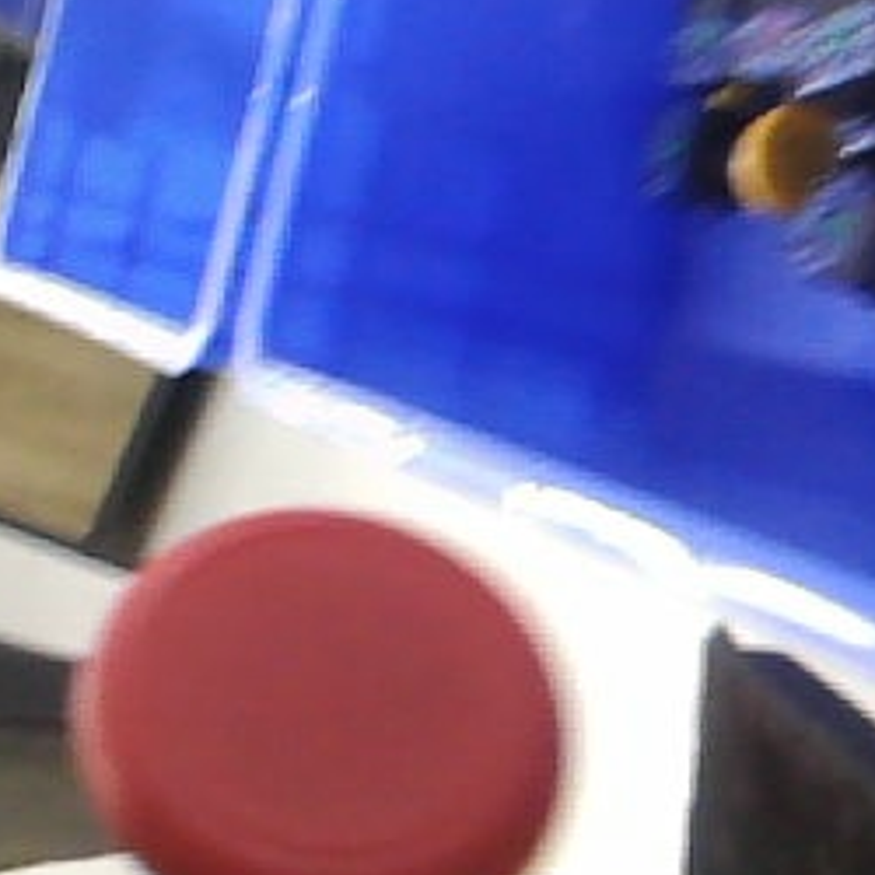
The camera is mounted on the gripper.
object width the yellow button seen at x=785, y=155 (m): 0.034
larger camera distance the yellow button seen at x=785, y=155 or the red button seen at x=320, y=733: yellow button
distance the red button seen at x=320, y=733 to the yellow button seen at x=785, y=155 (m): 0.488
